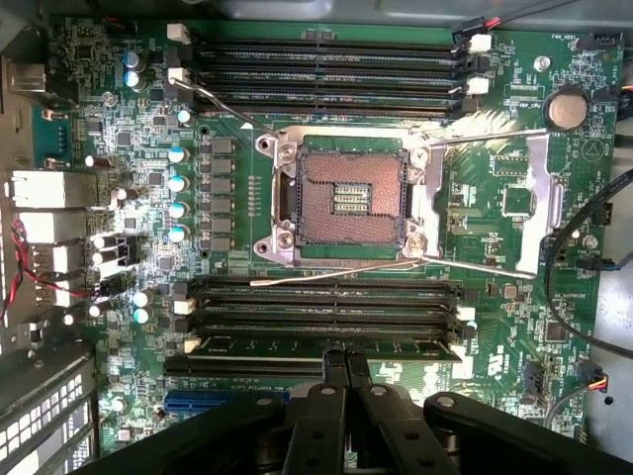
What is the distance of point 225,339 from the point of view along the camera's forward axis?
0.682 ft

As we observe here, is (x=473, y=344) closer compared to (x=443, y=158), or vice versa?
(x=443, y=158)

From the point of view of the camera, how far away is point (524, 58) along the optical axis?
0.203 meters

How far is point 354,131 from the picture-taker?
20.7 centimetres

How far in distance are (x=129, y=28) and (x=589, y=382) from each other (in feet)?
1.042

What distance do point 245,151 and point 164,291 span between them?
0.292ft

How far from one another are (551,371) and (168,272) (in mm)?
226

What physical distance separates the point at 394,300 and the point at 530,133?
105mm

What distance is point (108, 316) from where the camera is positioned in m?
0.218

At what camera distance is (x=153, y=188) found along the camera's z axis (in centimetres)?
21.0

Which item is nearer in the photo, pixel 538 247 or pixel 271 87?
pixel 538 247

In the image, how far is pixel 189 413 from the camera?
0.222 meters

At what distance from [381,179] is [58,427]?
0.206 meters

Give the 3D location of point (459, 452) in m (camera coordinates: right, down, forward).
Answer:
(0.036, 0.052, 0.096)

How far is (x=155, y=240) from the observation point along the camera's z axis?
213 mm

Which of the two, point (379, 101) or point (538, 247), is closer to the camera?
point (538, 247)

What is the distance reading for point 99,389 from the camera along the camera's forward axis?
223 millimetres

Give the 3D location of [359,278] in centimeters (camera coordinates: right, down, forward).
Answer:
(2.4, 2.0, 21.5)

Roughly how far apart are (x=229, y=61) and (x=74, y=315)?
0.521 ft

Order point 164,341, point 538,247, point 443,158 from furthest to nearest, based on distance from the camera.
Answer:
point 164,341
point 443,158
point 538,247

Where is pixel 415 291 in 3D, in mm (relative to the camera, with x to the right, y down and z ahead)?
(55, 27, 214)

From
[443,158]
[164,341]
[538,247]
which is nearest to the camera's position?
[538,247]

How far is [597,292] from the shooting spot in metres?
0.218
